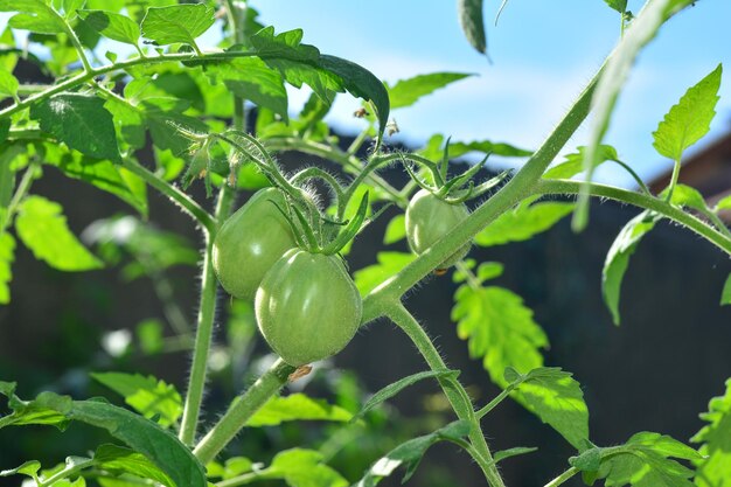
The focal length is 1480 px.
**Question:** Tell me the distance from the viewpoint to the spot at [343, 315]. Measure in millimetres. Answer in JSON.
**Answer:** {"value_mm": 563}

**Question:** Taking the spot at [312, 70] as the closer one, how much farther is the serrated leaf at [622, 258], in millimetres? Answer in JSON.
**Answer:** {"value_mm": 128}

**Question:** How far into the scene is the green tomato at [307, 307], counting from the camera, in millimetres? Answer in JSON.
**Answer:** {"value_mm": 559}

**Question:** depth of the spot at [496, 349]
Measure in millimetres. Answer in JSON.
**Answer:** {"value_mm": 775}

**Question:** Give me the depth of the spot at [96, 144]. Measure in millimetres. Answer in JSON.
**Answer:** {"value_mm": 566}

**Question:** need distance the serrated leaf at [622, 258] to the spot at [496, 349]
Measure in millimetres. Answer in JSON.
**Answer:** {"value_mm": 115}

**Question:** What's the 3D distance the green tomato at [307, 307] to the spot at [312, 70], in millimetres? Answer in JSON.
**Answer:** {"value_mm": 89}

